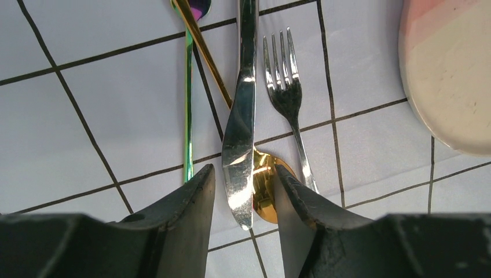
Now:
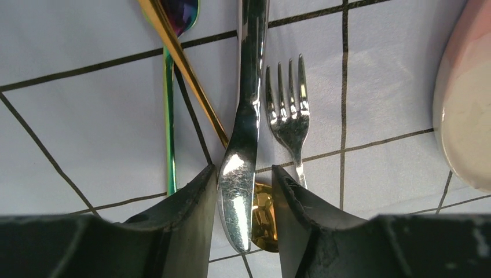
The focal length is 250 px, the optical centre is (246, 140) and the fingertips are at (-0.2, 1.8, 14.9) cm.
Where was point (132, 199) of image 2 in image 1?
[153, 173]
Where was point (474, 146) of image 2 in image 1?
[444, 112]
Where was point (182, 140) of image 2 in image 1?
[197, 110]
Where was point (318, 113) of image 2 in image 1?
[308, 85]
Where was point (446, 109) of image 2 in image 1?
[411, 76]
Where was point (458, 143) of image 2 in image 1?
[430, 107]
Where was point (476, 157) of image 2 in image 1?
[449, 123]
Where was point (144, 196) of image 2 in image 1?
[163, 169]
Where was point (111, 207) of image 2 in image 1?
[133, 181]
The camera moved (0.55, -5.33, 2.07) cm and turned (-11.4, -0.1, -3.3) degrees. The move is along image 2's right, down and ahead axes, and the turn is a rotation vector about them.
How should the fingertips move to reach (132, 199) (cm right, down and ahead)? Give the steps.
Same point in image 1: (153, 173)
Lens distortion: small
Without the rotation = (153, 173) rotated by (11.4, 0.1, 3.3) degrees = (154, 118)
Disparity in y = 118 − 199 = -81 px
Pixels from centre = 118 − 140 = -22 px
Depth = (focal length × move down − pixels from centre × move ahead) / disparity = (250 × (-5.33) − (-22) × 2.07) / (-81) = (-1332.5 − (-45.54)) / (-81) = -1286.96 / (-81) = 15.9 cm
Right of the camera = (x − centre x) × depth / focal length = (132 − 246) × 15.9 / 250 = -7.3 cm
Down from the camera = (y − centre y) × depth / focal length = (199 − 140) × 15.9 / 250 = 3.8 cm
From the fingertips = (right, down, depth) − fingertips = (-7.3, 3.8, 15.9) − (-0.2, 1.8, 14.9) = (-7.1, 2.0, 1.0) cm
Would the fingertips close on that exact spot? no
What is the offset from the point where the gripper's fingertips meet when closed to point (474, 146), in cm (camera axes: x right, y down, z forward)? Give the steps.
Same point in image 1: (444, 112)
Lens distortion: small
Without the rotation = (444, 112) rotated by (11.4, 0.1, 3.3) degrees = (455, 72)
Disparity in y = 72 − 146 = -74 px
Pixels from centre = 72 − 140 = -68 px
Depth = (focal length × move down − pixels from centre × move ahead) / disparity = (250 × (-5.33) − (-68) × 2.07) / (-74) = (-1332.5 − (-140.76)) / (-74) = -1191.74 / (-74) = 16.1 cm
Right of the camera ≈ 14.9 cm
Down from the camera ≈ 0.4 cm
From the fingertips = (right, down, depth) − fingertips = (14.9, 0.4, 16.1) − (-0.2, 1.8, 14.9) = (15.1, -1.4, 1.2) cm
Would the fingertips close on that exact spot? no
